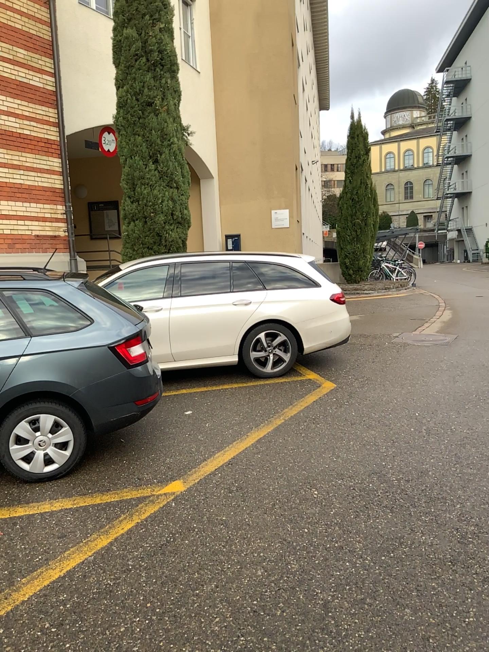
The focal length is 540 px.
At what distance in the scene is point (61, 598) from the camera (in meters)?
2.54

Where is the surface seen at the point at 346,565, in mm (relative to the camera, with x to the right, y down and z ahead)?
(513, 1228, 2699)

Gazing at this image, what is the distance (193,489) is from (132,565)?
86cm

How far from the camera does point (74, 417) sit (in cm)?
380

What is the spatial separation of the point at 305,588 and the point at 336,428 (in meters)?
2.10

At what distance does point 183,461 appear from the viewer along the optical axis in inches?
159

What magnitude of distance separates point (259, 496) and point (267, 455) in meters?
0.64

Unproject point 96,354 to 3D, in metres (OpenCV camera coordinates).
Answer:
(-1.04, 0.25, 3.84)

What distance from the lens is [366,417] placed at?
4727mm

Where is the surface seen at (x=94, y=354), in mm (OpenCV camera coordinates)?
(-1056, 249, 3838)

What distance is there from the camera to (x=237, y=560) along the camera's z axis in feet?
9.11

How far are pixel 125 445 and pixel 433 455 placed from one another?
2.39 metres

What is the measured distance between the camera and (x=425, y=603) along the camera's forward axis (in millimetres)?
2412

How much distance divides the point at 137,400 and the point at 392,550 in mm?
2126

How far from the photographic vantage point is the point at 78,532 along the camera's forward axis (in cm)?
311

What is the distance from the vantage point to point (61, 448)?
380cm

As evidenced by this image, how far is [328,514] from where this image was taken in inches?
126
